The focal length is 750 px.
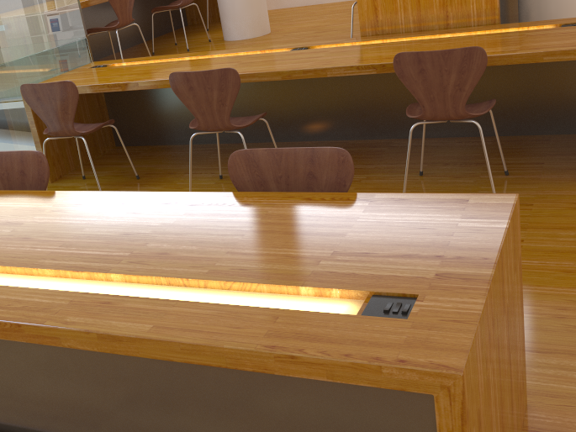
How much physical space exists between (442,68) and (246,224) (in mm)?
1610

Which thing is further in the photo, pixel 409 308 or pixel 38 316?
pixel 38 316

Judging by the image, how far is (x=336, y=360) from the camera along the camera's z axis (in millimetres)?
1276

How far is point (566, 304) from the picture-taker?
248cm

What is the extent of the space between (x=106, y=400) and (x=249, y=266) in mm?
419

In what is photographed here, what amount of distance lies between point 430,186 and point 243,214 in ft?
6.10

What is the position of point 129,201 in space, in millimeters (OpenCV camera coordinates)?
(-469, -44, 2188)

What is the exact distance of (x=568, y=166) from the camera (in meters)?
3.61

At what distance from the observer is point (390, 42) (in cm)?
397

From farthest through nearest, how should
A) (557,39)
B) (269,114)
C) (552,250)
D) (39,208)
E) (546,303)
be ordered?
(269,114) → (557,39) → (552,250) → (546,303) → (39,208)

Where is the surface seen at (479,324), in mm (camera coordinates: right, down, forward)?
(333, 188, 1331)

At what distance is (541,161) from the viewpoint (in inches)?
147

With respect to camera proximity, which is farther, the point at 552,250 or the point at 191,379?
the point at 552,250

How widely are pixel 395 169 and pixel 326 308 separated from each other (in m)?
2.52

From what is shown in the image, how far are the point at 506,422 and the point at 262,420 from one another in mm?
589

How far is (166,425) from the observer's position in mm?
1523

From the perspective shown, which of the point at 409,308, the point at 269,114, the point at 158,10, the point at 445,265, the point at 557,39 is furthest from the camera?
the point at 158,10

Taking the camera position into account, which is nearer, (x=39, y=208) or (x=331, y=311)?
(x=331, y=311)

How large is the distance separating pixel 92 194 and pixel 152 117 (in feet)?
9.10

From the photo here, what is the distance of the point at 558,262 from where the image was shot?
9.03 ft

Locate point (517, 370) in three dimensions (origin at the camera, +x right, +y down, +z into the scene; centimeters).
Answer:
(55, 37, 184)

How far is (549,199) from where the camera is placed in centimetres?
328

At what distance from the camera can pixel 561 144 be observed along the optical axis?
3918mm
